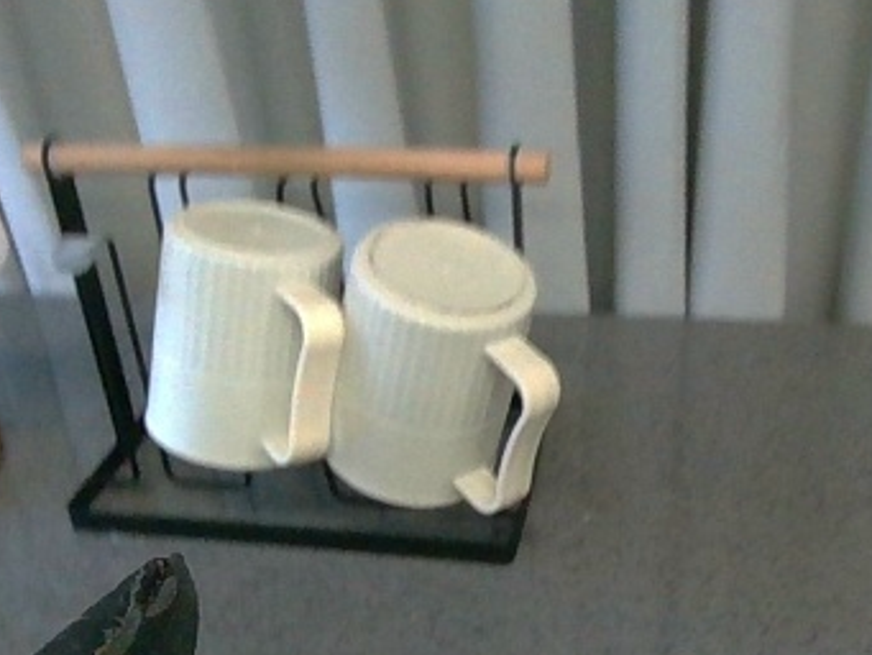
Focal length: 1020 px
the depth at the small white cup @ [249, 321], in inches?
16.4 inches.
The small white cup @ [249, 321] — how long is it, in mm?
122 millimeters.
